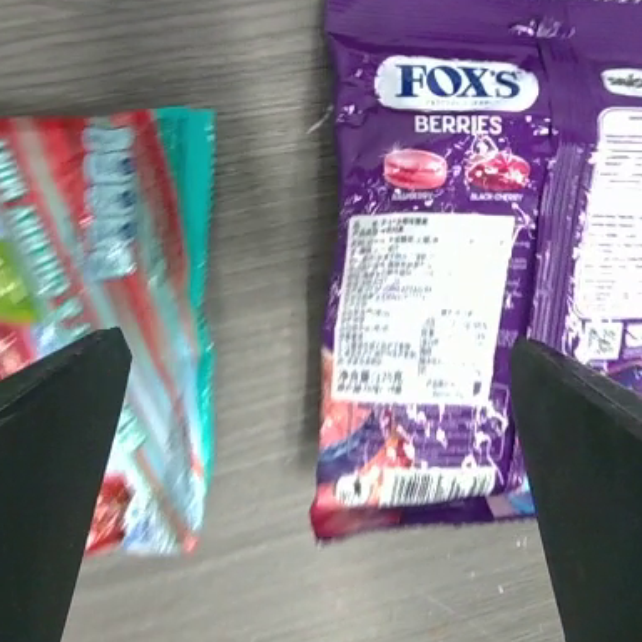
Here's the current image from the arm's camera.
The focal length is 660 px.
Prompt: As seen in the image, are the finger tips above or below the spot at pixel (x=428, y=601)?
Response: Above.

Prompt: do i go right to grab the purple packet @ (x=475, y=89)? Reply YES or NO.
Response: YES.

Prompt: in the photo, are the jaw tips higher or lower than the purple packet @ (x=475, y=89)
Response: Lower.

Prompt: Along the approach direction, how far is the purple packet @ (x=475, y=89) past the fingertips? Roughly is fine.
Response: About 0.07 metres.

